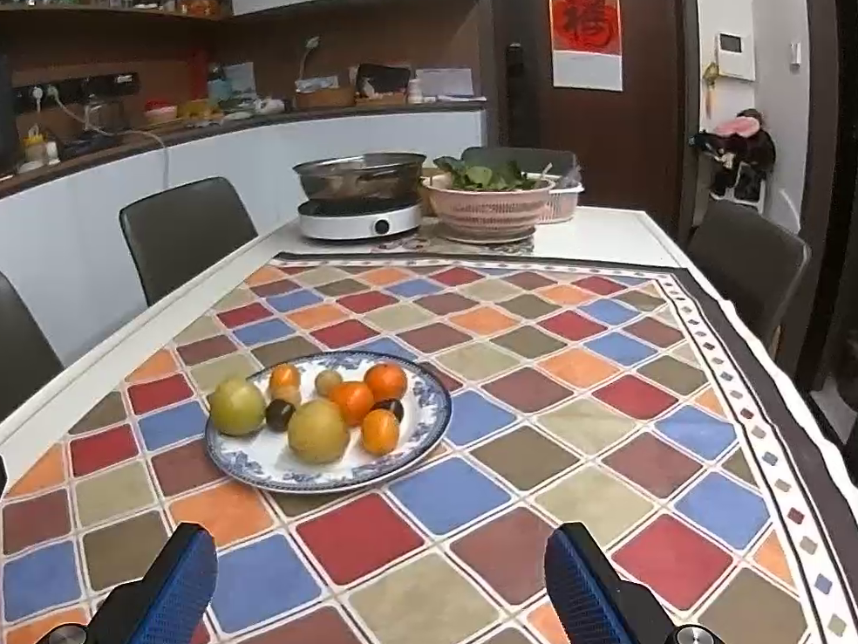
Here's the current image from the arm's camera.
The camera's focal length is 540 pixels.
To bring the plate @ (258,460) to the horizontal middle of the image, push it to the right.
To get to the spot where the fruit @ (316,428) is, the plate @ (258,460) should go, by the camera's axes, 0.051 m right, 0.028 m up and 0.022 m back.
